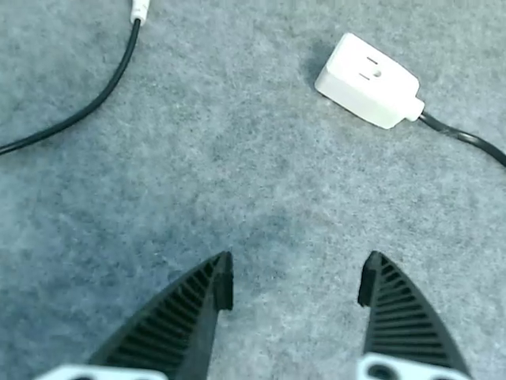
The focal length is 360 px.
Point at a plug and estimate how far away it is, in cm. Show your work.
Location: (362, 79)
Endpoints: (329, 58), (419, 116)
Apparent size = √((419 - 329)² + (116 - 58)²) = 107 px
Real size ≈ 5.8 cm
Depth = focal length × real size / apparent size = 360 × 5.8 / 107 = 19.5 cm
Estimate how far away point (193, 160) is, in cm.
17.4
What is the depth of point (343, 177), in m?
0.18
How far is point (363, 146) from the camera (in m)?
0.20
